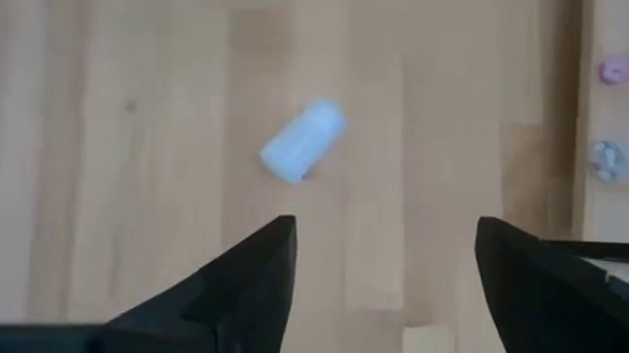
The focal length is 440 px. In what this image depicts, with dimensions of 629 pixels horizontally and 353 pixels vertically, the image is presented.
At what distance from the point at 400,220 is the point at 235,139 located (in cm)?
14.4

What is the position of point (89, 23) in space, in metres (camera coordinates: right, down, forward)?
(-0.156, -0.107, 0.313)

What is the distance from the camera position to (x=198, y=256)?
31.7cm

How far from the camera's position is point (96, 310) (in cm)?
30.2

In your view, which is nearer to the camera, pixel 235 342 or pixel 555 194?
pixel 235 342

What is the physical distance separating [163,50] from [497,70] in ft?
0.92

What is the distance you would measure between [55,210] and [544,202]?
387 millimetres

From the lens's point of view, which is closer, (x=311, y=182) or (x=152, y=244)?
(x=152, y=244)

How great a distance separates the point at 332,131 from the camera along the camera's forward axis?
32.1 cm

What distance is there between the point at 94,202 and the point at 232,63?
0.14 meters

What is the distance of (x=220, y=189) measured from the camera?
0.32 metres

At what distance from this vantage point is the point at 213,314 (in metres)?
0.06

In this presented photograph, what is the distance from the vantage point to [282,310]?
0.321 ft

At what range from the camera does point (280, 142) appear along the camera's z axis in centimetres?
31.4

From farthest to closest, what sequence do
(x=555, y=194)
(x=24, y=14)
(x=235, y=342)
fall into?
1. (x=555, y=194)
2. (x=24, y=14)
3. (x=235, y=342)

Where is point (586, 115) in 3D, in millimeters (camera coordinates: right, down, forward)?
(227, -51, 347)

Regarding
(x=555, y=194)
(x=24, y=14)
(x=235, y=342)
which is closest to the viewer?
(x=235, y=342)

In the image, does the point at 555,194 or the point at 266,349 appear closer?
the point at 266,349

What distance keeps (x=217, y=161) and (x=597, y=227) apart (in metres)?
0.30

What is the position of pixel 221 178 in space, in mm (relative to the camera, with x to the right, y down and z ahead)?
(-67, 1, 324)

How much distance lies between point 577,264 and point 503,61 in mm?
354

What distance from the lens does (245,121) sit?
331 mm

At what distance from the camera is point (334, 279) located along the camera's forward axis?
33.7cm
